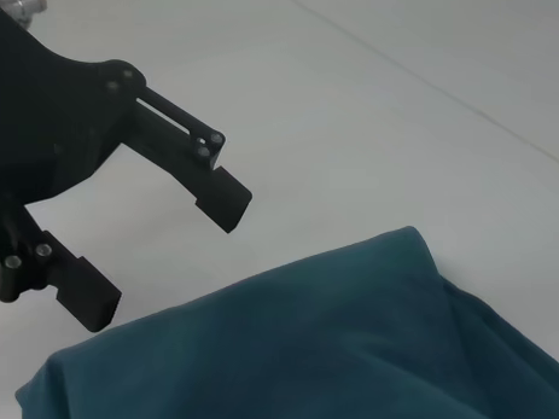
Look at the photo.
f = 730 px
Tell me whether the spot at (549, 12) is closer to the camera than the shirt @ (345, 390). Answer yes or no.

No.

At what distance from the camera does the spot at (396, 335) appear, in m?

Somewhere near 0.315m.

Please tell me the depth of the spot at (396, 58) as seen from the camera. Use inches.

24.3in.

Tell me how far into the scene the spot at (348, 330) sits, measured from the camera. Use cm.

Depth: 30.6cm.

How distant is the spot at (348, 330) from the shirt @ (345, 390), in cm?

Estimated: 3.6cm.

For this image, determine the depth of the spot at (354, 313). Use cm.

About 31.7cm from the camera.

